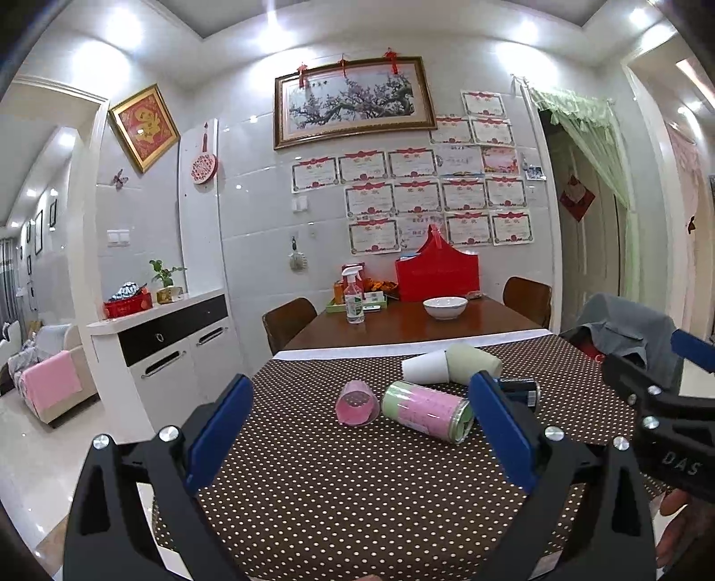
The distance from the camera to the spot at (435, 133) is 4 ft.
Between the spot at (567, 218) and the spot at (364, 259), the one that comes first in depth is the spot at (364, 259).
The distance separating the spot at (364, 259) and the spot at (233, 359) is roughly 3 ft.
